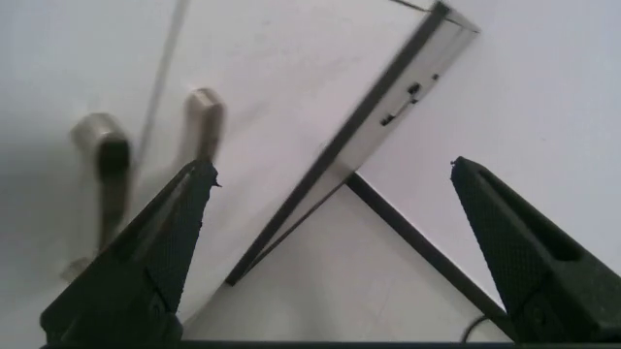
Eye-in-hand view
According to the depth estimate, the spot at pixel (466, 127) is 1266 millimeters from the camera.
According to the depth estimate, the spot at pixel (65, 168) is 126 millimeters from the camera.
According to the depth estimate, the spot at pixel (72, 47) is 105 millimeters from the camera.
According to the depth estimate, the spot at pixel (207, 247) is 363 millimeters from the camera.
